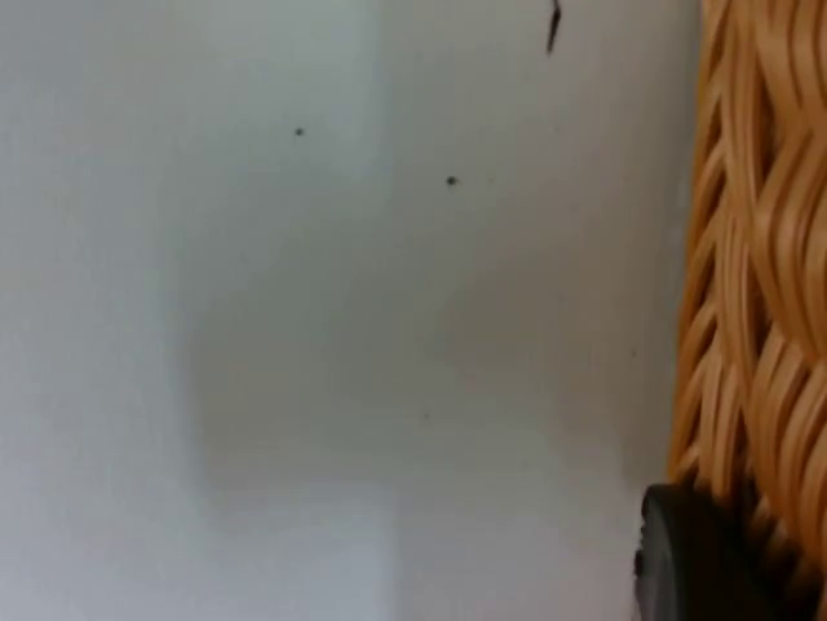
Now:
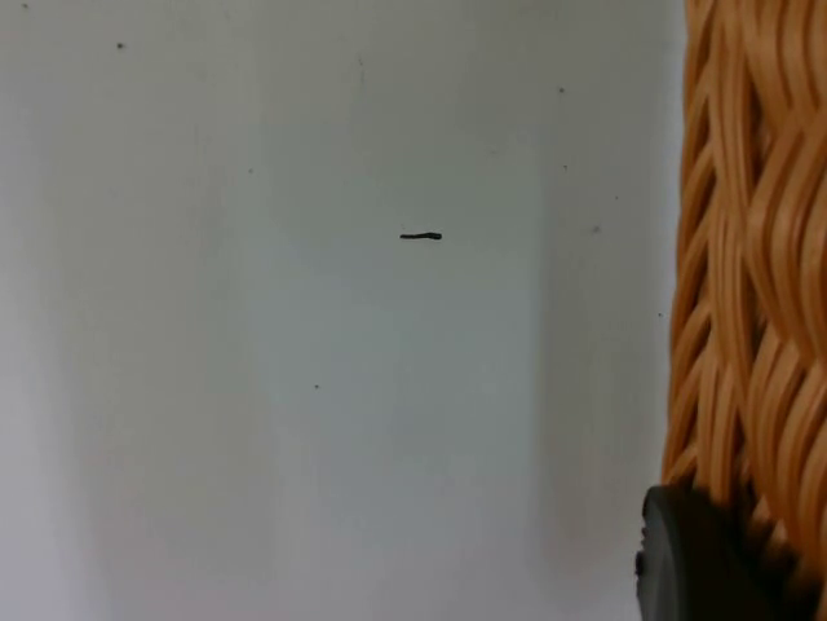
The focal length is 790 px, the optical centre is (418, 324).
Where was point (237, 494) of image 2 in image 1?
out of view
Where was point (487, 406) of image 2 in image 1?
out of view
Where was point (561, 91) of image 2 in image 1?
out of view
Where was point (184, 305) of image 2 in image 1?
[522, 566]
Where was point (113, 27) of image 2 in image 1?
[440, 152]
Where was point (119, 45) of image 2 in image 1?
[449, 181]
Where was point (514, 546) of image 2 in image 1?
out of view
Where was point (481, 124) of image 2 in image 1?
out of view
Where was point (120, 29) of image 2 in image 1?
[452, 152]
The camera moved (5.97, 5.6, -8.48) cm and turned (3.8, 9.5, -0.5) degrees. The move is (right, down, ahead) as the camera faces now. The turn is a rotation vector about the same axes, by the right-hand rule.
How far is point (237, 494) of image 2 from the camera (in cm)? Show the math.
In image 1: out of view, so can't triangulate
Depth ≈ 24.2 cm
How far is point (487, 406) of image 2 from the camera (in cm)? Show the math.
In image 1: out of view, so can't triangulate
Depth ≈ 27.5 cm
